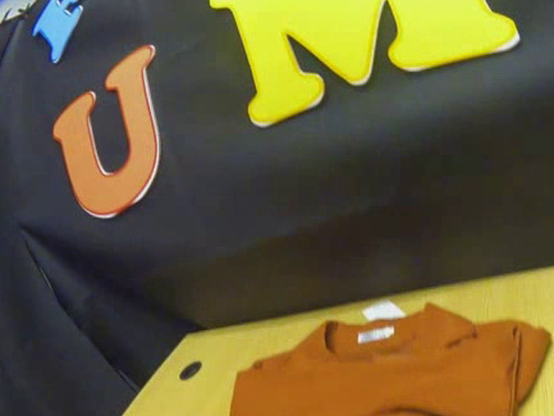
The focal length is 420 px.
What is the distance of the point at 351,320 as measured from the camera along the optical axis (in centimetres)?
62.8

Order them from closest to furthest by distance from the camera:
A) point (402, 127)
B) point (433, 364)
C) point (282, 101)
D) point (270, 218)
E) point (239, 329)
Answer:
1. point (433, 364)
2. point (402, 127)
3. point (282, 101)
4. point (270, 218)
5. point (239, 329)

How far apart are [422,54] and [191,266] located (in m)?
0.54

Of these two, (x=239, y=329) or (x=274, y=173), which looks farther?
(x=239, y=329)

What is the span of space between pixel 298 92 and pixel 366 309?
39.6 cm

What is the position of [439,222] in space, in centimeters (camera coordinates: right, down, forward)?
(21.8, 1.9, 52.6)

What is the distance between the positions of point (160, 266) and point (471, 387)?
2.020 feet

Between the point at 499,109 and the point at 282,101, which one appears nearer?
the point at 499,109

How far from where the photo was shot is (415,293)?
61.2 centimetres

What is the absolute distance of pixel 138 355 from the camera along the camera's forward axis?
0.90m

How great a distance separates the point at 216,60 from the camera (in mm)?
585

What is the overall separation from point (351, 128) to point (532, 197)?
256mm

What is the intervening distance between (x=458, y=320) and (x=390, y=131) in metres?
0.29

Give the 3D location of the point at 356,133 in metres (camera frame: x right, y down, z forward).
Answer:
(0.093, -0.107, 0.515)

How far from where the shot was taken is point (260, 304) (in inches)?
29.78

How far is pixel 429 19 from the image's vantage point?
42.7cm

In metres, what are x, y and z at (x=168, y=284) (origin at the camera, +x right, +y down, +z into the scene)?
(-0.224, 0.152, 0.799)

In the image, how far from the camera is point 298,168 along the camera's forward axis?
1.869 ft

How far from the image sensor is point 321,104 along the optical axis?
52.4 cm

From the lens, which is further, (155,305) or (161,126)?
(155,305)

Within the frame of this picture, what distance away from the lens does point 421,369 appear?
1.347 feet

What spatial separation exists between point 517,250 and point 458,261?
0.295 ft

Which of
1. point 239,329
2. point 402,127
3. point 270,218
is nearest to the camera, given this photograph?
point 402,127
